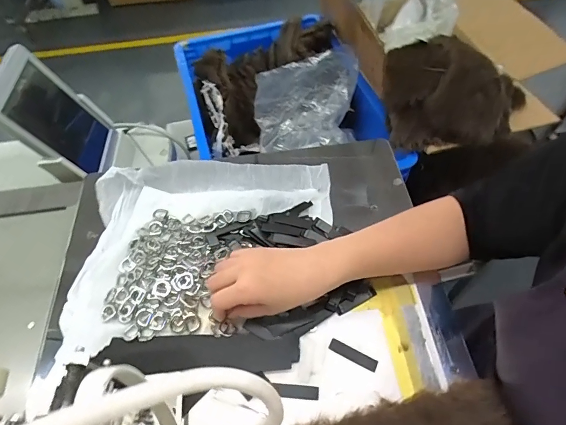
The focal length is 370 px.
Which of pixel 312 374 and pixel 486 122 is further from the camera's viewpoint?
pixel 486 122

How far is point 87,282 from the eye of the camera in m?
0.432

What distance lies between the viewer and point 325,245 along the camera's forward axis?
38.8 cm

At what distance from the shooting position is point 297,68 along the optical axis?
2.243 feet

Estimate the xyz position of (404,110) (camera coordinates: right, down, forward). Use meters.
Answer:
(0.200, -0.169, 0.612)

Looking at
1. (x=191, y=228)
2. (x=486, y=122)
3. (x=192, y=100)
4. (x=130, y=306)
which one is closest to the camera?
(x=130, y=306)

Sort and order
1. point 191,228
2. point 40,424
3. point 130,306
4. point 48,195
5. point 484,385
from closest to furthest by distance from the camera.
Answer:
point 40,424, point 484,385, point 130,306, point 191,228, point 48,195

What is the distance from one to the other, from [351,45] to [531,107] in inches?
14.04

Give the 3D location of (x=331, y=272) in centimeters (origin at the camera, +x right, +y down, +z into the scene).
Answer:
(4.9, 6.0, 37.2)

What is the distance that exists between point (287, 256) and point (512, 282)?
36.5cm

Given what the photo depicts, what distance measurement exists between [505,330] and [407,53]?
56.6 cm

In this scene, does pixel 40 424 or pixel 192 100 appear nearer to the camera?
pixel 40 424

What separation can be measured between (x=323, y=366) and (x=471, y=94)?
483 mm

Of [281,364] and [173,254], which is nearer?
[281,364]

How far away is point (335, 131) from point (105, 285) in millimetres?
464

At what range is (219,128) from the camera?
0.742 meters

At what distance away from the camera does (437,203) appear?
1.388 ft

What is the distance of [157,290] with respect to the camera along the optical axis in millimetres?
430

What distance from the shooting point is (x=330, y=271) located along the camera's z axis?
1.222ft

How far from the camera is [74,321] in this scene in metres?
0.406

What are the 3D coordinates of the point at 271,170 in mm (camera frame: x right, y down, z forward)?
(-16, -56, 497)

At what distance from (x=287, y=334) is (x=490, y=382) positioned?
0.666ft

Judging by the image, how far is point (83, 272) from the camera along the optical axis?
43.9 cm
